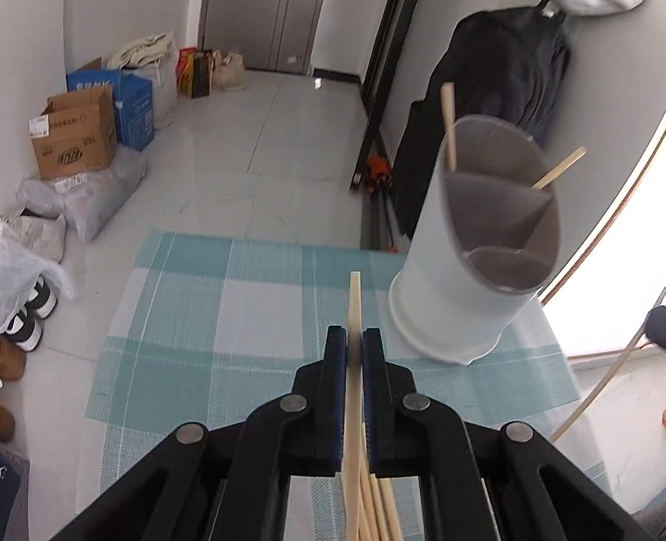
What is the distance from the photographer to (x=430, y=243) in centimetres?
21.4

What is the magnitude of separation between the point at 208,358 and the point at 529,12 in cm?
61.2

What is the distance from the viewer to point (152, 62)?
942 mm

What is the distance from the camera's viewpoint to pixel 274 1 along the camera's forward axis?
5.415ft

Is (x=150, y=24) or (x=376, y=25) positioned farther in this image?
(x=376, y=25)

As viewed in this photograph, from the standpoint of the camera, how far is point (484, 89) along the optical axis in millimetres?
362

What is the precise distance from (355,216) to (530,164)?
826 millimetres

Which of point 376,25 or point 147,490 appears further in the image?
point 376,25

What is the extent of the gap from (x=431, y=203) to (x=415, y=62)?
1094 millimetres

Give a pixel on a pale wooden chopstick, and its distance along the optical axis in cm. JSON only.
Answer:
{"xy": [354, 298], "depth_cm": 12.7}

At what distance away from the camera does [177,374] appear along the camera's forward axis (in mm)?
214

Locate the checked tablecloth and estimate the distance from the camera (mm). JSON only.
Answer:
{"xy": [223, 320], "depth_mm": 255}

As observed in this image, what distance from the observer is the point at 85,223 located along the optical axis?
708 millimetres

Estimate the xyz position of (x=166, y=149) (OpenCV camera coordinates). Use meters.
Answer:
(-0.658, -0.463, 1.118)

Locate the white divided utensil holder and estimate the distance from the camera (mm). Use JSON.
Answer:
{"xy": [475, 267], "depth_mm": 203}

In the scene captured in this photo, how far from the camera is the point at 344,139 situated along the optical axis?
1414 mm

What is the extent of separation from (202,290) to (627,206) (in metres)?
0.499

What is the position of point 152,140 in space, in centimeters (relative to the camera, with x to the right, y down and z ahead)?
(-75.4, -52.7, 114.7)

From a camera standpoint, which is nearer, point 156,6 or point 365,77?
point 156,6

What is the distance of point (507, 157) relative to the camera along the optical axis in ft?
0.746
